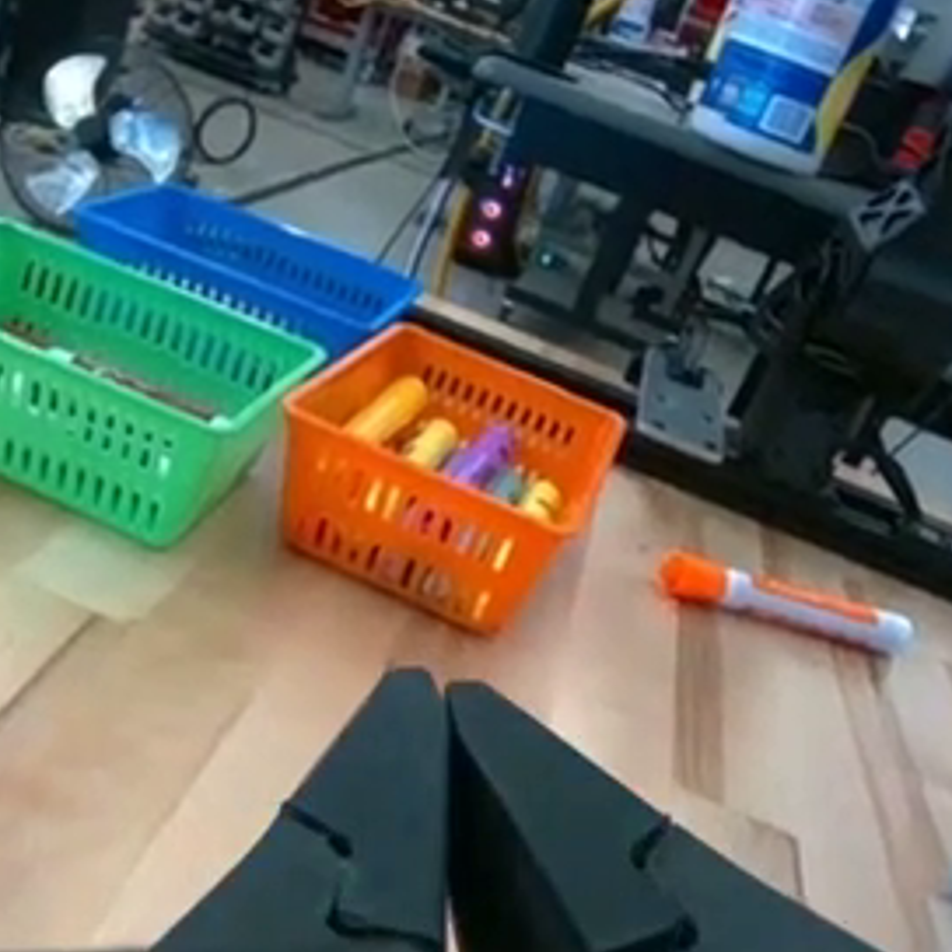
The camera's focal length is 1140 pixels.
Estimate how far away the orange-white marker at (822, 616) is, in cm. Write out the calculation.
Real size ~ 11.8 cm
Opposite edges: (663, 571), (909, 641)
Size in pixels = sqrt((909 - 663)**2 + (641 - 571)**2) = 256 px
Depth = focal length * real size / size in pixels = 1140 * 11.8 / 256 = 52.5 cm
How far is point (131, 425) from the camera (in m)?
0.37
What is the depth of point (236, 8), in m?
4.71
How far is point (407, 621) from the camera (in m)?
0.41
